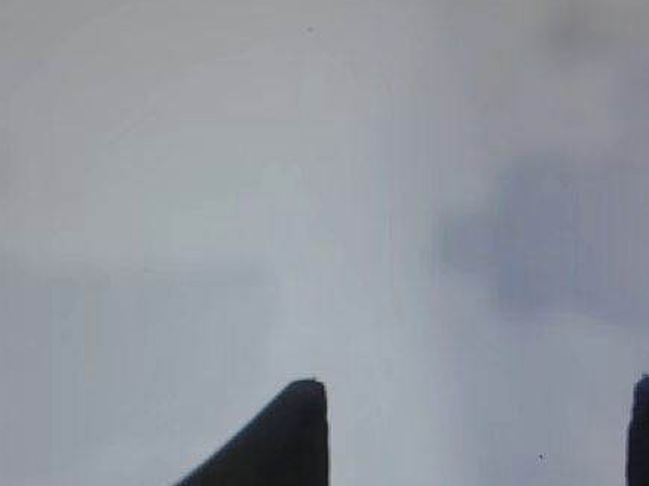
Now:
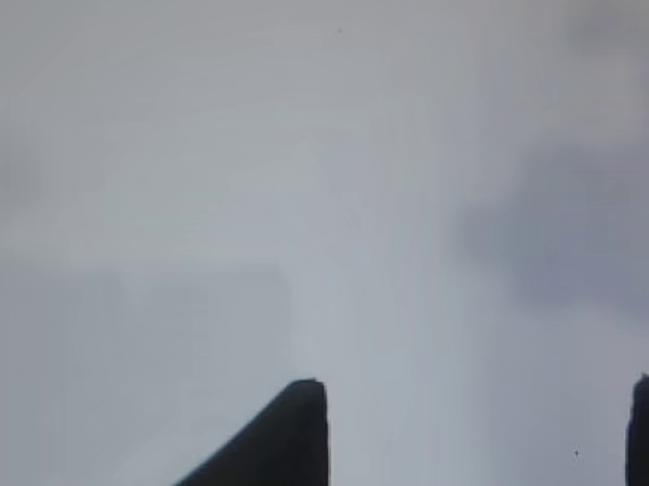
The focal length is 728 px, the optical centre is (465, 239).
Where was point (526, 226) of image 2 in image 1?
[498, 230]
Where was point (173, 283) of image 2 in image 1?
[141, 286]
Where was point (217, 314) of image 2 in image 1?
[186, 318]
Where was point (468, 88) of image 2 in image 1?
[441, 92]
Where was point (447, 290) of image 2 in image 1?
[420, 294]
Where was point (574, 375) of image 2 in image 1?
[545, 378]
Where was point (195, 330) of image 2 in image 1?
[163, 334]
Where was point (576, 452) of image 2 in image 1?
[547, 455]
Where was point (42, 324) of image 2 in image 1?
[5, 328]
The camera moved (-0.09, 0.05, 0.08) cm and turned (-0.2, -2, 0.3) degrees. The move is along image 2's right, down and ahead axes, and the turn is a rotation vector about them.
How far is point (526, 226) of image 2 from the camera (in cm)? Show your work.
Same point in image 1: (498, 230)
Lens distortion: small
With the camera's turn undone = (498, 230) rotated by (0.2, 2, -0.3) degrees = (523, 227)
Shift in x = 523 - 526 = -3 px, too small to triangulate
Depth by eye ≈ 29.5 cm
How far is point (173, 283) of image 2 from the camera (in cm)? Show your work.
Same point in image 1: (141, 286)
Lens distortion: small
With the camera's turn undone = (141, 286) rotated by (0.2, 2, -0.3) degrees = (171, 284)
Shift in x = 171 - 173 = -2 px, too small to triangulate
Depth by eye ≈ 28.4 cm
